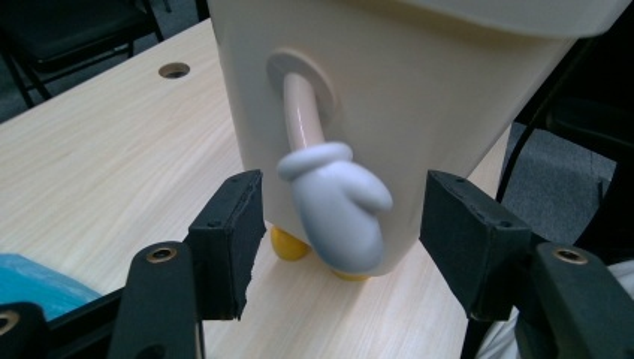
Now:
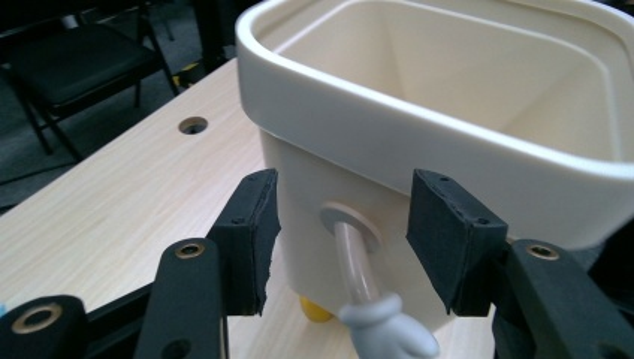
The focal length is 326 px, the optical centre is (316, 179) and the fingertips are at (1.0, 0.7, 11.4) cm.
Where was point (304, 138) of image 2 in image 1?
out of view
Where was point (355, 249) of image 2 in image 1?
[301, 98]
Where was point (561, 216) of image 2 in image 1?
out of view
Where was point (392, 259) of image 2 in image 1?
[350, 126]
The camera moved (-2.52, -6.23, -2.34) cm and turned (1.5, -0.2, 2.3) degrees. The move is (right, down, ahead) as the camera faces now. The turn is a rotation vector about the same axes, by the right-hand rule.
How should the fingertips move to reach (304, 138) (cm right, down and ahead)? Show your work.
Match in image 1: out of view, so can't triangulate
Estimated depth ≈ 13.4 cm
Right of the camera = (x − centre x) × depth / focal length = (304 − 316) × 13.4 / 326 = -0.5 cm
Down from the camera = (y − centre y) × depth / focal length = (138 − 179) × 13.4 / 326 = -1.7 cm
Offset = (right, down, depth) − fingertips = (-0.5, -1.7, 13.4) − (1.0, 0.7, 11.4) = (-1.5, -2.4, 2.0) cm
If I closed now, would that point be between the fingertips? no
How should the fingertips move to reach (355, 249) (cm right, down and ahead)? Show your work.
Match in image 1: (301, 98)
Lens distortion: small
Corrected for the turn = (301, 98) rotated by (-1.5, 0.2, -2.3) degrees = (299, 108)
Parallax in y = 108 − 249 = -141 px
Pixels from centre = 108 − 179 = -71 px
Depth = (focal length × move down − pixels from centre × move ahead) / parallax = (326 × (-6.23) − (-71) × (-2.34)) / (-141) = (-2030.98 − 166.14) / (-141) = -2197.12 / (-141) = 15.6 cm
Right of the camera = (x − centre x) × depth / focal length = (355 − 316) × 15.6 / 326 = 1.9 cm
Down from the camera = (y − centre y) × depth / focal length = (249 − 179) × 15.6 / 326 = 3.3 cm
Offset = (right, down, depth) − fingertips = (1.9, 3.3, 15.6) − (1.0, 0.7, 11.4) = (0.9, 2.6, 4.2) cm
If I closed now, would that point be between the fingertips? no
